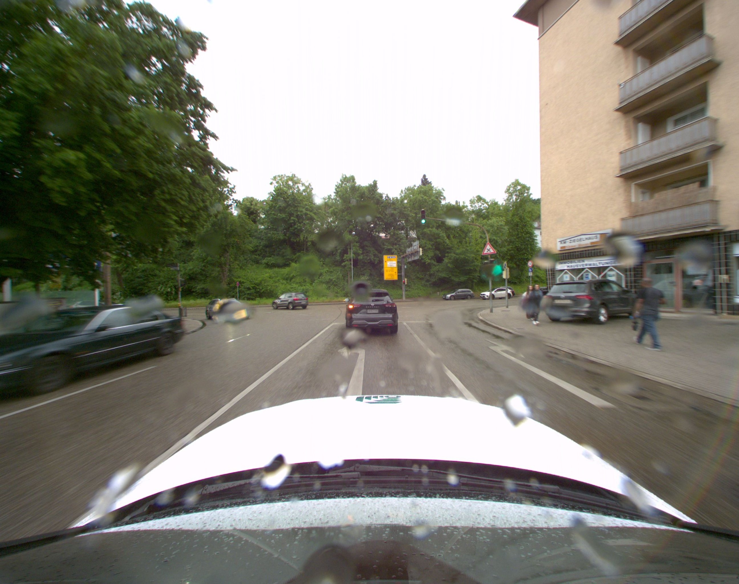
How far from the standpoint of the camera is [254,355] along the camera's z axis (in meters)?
6.99

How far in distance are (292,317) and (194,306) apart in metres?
26.1

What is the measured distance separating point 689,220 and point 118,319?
59.1ft

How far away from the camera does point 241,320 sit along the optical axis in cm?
1835

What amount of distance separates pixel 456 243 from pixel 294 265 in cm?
2637

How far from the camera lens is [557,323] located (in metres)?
10.8

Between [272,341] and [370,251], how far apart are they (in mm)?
36774

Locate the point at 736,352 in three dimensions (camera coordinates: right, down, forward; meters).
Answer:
(7.33, 1.25, 5.60)

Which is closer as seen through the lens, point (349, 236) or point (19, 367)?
point (19, 367)

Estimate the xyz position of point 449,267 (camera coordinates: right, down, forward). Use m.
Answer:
(11.86, -3.50, 43.79)

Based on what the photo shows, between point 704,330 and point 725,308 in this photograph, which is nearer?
point 704,330

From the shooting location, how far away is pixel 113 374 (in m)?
5.85

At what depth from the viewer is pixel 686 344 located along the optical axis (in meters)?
6.51

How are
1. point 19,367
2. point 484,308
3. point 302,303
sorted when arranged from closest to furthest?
point 19,367 → point 484,308 → point 302,303

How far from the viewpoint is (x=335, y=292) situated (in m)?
42.5

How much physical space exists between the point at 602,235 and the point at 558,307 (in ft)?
18.8

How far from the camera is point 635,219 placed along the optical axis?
37.9ft

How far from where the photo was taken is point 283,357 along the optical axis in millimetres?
6590

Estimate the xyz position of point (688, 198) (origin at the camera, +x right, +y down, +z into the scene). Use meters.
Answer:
(11.49, -3.30, 10.10)

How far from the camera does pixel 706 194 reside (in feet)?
31.8

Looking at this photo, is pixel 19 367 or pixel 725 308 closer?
pixel 19 367

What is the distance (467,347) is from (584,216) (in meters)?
11.7

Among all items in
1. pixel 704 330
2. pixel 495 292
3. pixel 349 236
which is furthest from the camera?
pixel 349 236
